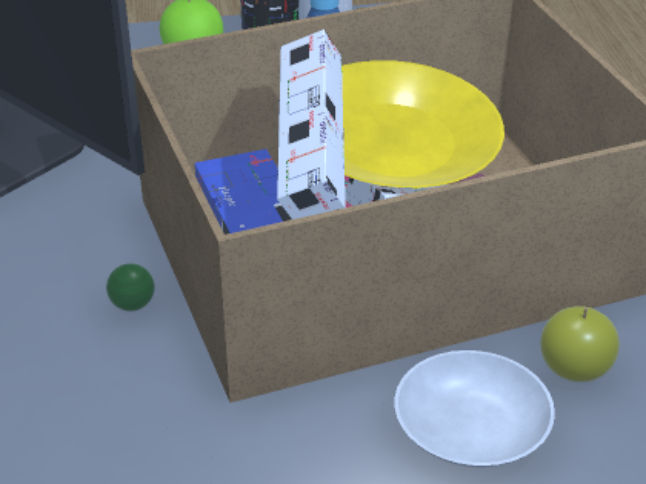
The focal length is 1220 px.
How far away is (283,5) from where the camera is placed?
1.450 metres

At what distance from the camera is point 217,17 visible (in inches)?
55.80

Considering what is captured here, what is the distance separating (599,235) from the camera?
1044mm

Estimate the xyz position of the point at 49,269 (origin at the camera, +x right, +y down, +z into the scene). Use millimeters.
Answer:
(-256, 26, 1141)

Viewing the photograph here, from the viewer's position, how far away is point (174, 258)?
111.6 cm

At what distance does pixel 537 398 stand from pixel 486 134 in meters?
0.253

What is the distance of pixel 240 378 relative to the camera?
993mm

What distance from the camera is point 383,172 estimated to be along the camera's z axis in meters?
1.074

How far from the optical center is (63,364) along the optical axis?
1.041 m

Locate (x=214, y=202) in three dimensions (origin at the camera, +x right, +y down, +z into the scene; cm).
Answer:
(-9.8, -3.6, 110.3)

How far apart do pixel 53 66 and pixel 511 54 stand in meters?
0.466

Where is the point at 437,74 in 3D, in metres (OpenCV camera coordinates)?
(0.108, -0.158, 1.161)

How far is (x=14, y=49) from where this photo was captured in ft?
3.728

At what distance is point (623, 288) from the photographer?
1.096m

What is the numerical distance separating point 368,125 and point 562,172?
8.37 inches
